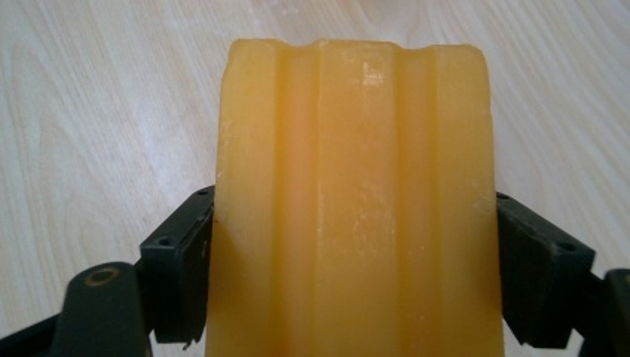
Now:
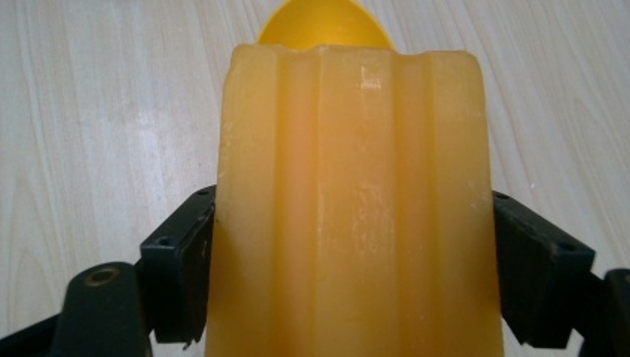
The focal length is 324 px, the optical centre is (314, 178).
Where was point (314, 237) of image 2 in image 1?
moved
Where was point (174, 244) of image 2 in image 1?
on the gripper
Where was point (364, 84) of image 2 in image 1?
moved
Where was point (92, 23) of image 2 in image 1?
out of view
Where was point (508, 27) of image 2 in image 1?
out of view
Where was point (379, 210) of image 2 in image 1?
moved
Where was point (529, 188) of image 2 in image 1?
out of view
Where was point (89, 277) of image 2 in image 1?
on the gripper
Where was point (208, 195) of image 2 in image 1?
on the gripper
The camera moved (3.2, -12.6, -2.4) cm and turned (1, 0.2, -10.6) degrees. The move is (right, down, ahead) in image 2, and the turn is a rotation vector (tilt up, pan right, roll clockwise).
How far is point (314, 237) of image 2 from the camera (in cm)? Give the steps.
Same point in image 1: it moved, so can't triangulate
Estimated depth ~ 7.3 cm
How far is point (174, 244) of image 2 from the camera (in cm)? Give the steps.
Same point in image 1: it moves with the camera, so can't triangulate
Estimated depth ~ 6.3 cm
